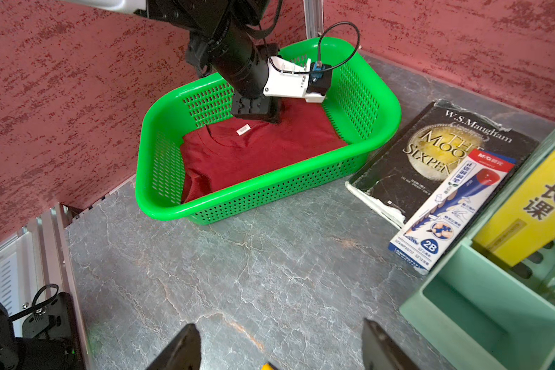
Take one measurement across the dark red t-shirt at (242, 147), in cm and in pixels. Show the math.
True size ≈ 27.0 cm
Edge pixels: (185, 168), (327, 117)
Size in pixels = √((327 - 185)² + (168 - 117)²) = 151 px
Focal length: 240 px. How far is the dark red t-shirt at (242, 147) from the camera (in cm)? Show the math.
Depth = focal length · true size / size in pixels = 240 · 27.0 / 151 = 42.9 cm
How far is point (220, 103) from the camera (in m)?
0.471
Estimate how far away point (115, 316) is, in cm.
35.1
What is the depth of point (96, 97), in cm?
44.7
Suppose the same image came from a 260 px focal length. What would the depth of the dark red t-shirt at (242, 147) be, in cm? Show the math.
Depth = focal length · true size / size in pixels = 260 · 27.0 / 151 = 46.5 cm
